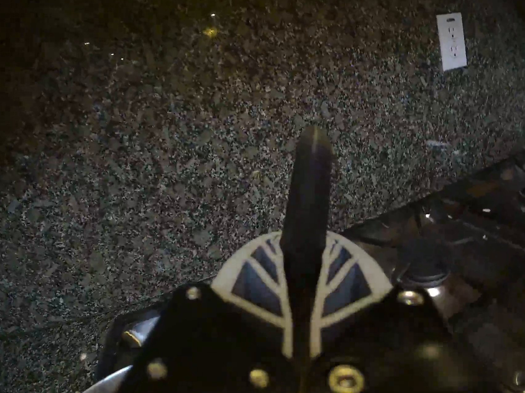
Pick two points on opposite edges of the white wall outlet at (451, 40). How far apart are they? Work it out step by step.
True size ~ 11.2 cm
Edge pixels: (448, 13), (455, 68)
Size in the image = sqrt((455 - 448)**2 + (68 - 13)**2) = 55 px
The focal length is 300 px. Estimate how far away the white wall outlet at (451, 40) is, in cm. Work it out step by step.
Depth = focal length * true size / size in the image = 300 * 11.2 / 55 = 61.1 cm
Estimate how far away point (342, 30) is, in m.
0.504
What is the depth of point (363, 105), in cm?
54.7
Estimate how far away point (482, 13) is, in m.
0.603
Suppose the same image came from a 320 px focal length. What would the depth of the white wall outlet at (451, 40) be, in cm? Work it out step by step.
Depth = focal length * true size / size in the image = 320 * 11.2 / 55 = 65.2 cm
